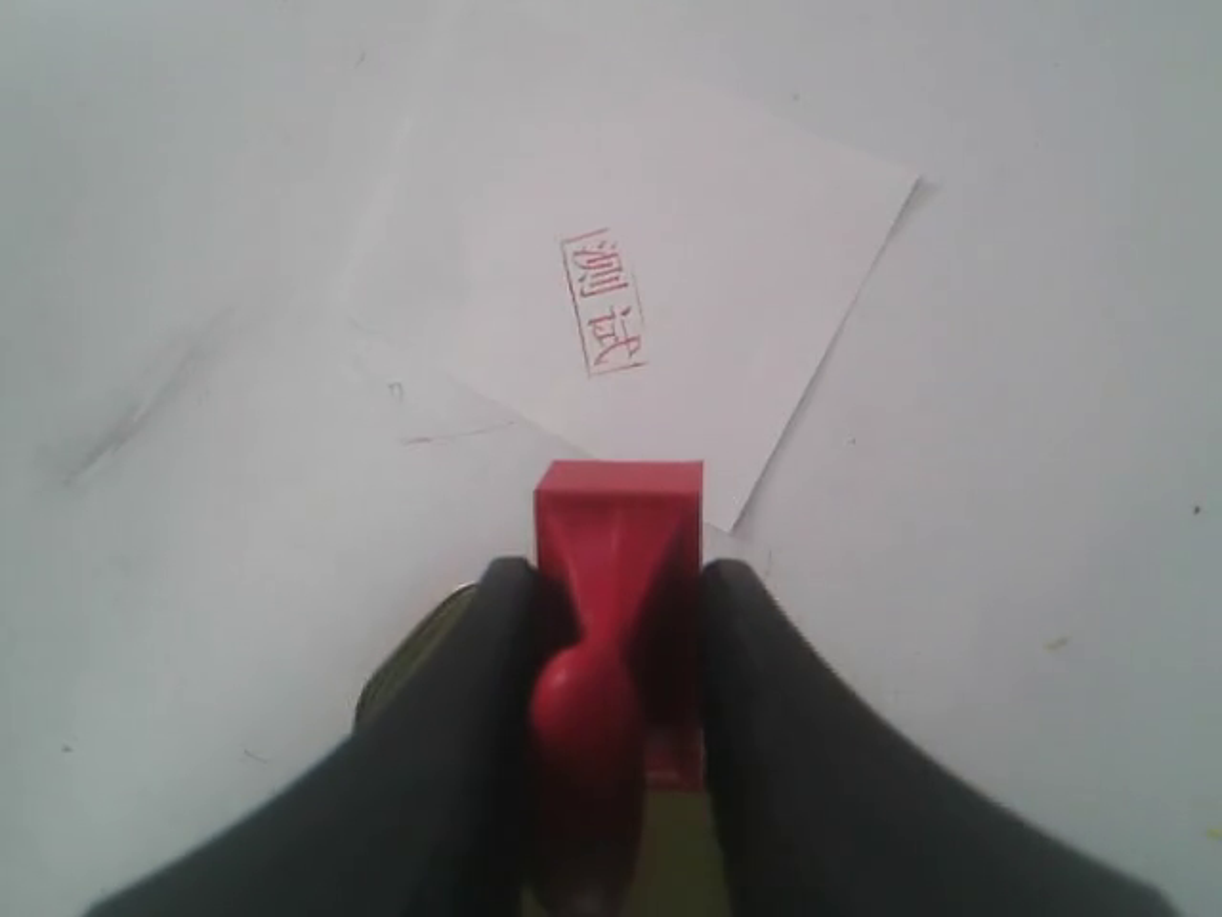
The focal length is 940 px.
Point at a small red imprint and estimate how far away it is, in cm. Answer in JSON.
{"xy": [604, 300], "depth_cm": 26.8}
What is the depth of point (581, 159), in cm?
27.1
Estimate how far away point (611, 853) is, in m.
0.100
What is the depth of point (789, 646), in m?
0.094
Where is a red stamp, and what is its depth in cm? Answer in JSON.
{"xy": [617, 575], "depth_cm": 10.8}
